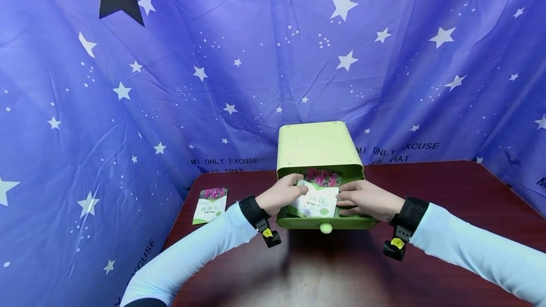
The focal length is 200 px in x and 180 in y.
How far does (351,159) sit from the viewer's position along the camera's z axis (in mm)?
463

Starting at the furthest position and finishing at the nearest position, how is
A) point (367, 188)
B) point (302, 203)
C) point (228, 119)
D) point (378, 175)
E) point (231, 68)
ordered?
point (378, 175), point (228, 119), point (231, 68), point (302, 203), point (367, 188)

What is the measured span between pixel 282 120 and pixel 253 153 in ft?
0.604

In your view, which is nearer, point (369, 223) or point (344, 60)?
point (369, 223)

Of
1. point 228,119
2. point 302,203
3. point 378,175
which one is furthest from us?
point 378,175

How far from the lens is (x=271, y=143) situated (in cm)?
68.9

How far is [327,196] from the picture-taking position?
0.464 metres

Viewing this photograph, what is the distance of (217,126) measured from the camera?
68.3cm

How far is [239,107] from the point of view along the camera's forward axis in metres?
0.605

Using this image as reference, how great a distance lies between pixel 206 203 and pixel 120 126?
0.377m

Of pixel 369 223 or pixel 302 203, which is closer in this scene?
pixel 369 223

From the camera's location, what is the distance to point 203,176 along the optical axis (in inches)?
31.58

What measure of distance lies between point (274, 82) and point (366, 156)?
44.0 cm

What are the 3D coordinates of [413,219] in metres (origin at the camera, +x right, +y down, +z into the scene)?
(0.206, 0.103, 0.282)

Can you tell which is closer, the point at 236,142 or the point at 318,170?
the point at 318,170

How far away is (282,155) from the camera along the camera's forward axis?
20.11 inches

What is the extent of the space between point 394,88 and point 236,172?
0.618 m

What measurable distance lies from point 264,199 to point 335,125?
344mm

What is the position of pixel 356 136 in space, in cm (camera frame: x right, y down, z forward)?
(30.7, -6.4, 68.7)

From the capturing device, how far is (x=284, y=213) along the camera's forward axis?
1.522ft

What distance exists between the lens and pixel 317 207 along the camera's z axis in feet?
1.495

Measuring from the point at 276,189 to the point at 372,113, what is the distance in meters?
0.452

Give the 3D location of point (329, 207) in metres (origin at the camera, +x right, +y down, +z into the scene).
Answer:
(0.142, 0.135, 0.452)
